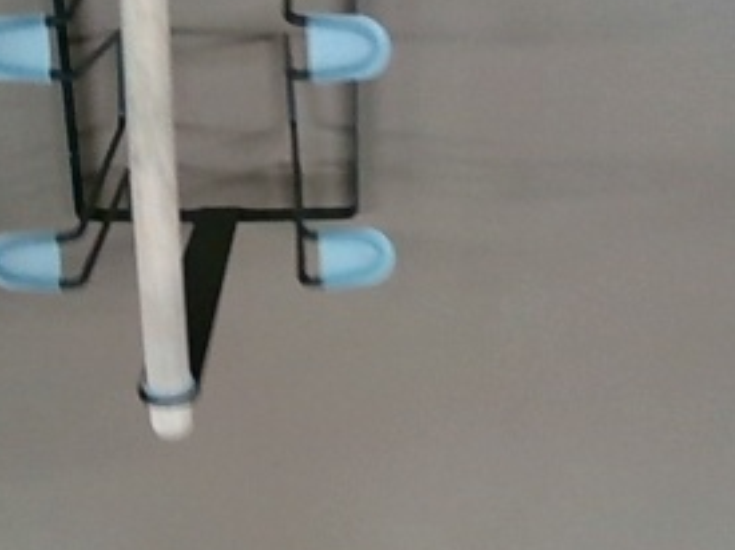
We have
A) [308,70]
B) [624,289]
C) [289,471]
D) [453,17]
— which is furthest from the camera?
[289,471]

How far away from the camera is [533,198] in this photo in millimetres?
501

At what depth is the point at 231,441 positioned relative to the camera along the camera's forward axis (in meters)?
0.55

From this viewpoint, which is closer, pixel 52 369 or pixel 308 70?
pixel 308 70

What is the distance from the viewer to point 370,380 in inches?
21.24

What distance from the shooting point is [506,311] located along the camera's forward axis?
1.723ft

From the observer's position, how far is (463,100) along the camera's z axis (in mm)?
479

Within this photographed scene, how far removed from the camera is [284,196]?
1.628ft

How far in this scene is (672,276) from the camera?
1.709 feet

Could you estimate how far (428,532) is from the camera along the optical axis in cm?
58.1

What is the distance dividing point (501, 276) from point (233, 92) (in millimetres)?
159

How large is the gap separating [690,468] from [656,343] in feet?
0.27

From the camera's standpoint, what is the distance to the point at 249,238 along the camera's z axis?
504 mm

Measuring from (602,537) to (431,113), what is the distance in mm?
269

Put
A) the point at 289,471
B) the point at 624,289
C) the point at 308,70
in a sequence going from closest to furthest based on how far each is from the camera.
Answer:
the point at 308,70 < the point at 624,289 < the point at 289,471

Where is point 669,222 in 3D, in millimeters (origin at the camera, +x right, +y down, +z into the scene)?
(149, -26, 509)

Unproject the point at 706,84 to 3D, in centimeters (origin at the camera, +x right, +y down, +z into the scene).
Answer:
(15.9, -9.0, 48.0)

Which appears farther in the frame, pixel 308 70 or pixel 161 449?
pixel 161 449

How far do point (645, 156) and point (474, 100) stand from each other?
88mm

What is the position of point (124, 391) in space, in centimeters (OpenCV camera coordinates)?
(-12.5, 6.0, 53.6)

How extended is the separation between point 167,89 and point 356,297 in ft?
0.81

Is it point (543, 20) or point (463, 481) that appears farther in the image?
point (463, 481)

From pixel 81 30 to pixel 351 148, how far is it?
0.13m
